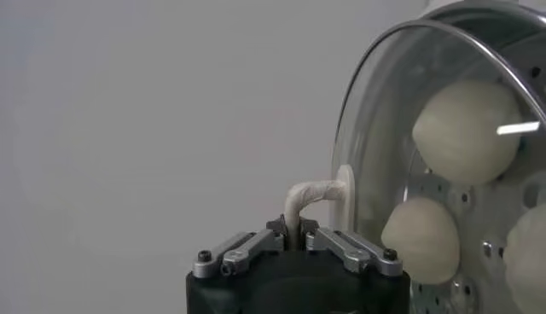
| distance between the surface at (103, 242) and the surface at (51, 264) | 4in |
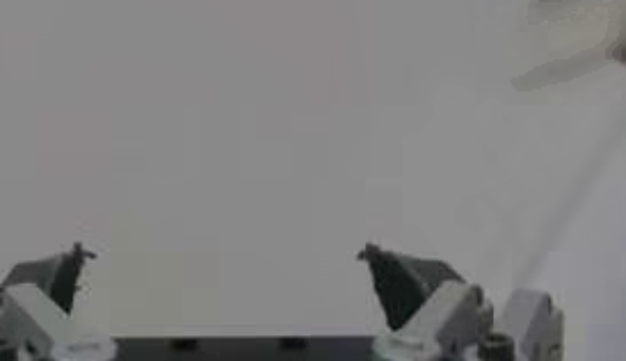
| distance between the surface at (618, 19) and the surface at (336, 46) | 17in |
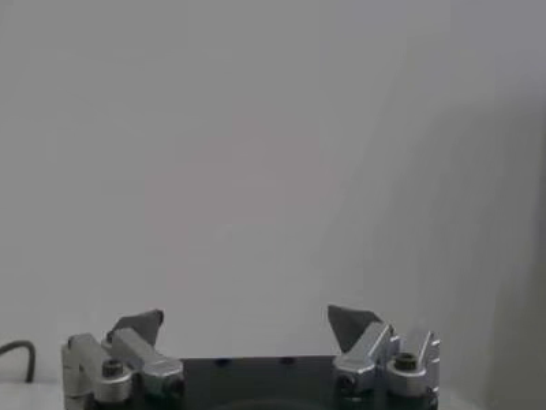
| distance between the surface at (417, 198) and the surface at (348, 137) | 5in |
